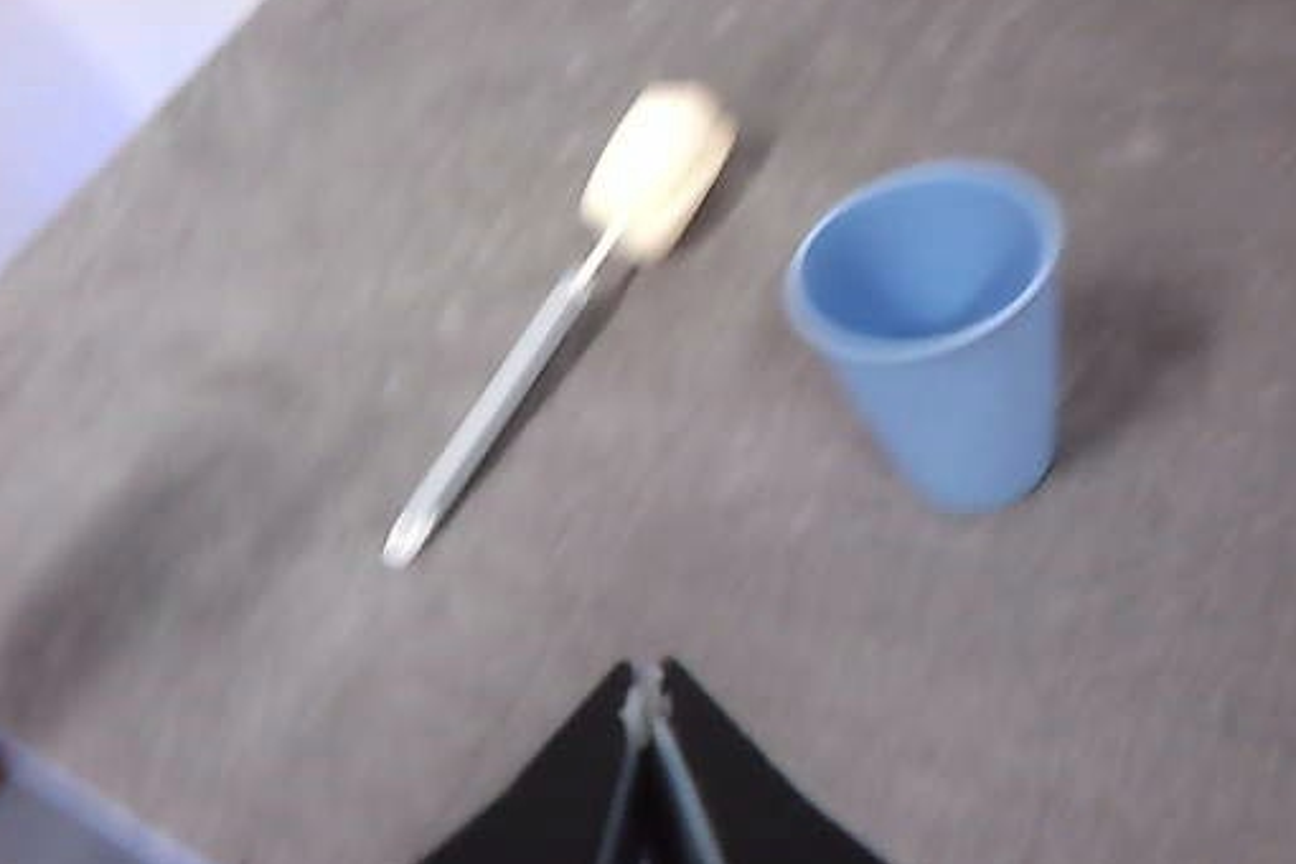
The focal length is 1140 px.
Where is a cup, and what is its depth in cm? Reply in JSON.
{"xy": [923, 283], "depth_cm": 40.6}
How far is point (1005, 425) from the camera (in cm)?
37.7
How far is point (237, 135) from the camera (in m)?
0.84
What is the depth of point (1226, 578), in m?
0.37
